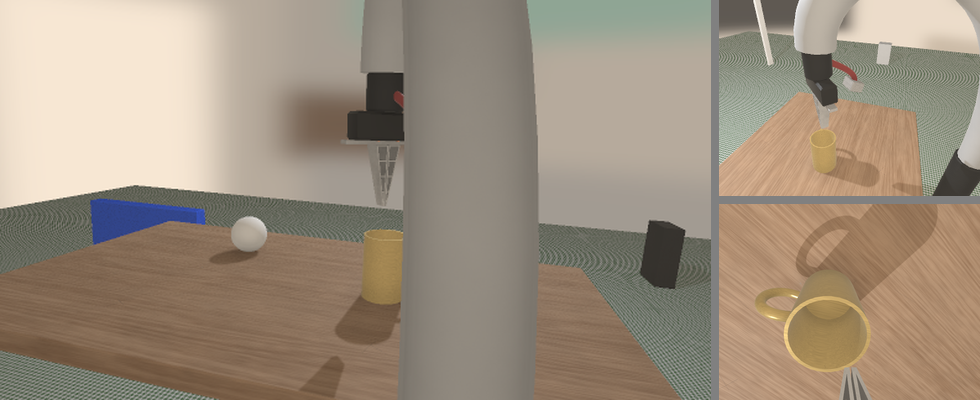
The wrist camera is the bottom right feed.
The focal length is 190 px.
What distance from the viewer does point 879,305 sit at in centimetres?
25.4

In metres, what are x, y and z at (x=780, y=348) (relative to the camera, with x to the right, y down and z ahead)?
(-0.098, 0.066, 0.263)

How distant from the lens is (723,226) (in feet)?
0.66

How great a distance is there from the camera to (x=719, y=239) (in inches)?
8.10

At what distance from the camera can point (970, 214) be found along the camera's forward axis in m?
0.23

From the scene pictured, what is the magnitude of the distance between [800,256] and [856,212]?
0.08 meters

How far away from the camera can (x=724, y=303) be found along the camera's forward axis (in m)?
0.23

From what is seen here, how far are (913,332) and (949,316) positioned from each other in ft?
0.17

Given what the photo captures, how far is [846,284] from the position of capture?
7.39 inches

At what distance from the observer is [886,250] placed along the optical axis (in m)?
0.23

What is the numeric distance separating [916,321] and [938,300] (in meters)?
0.04

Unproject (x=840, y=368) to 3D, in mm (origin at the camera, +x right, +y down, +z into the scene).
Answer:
(-8, 57, 161)

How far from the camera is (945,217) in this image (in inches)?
8.82

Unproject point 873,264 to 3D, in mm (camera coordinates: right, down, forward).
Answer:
(29, -46, 235)

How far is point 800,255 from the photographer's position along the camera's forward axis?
0.22 m
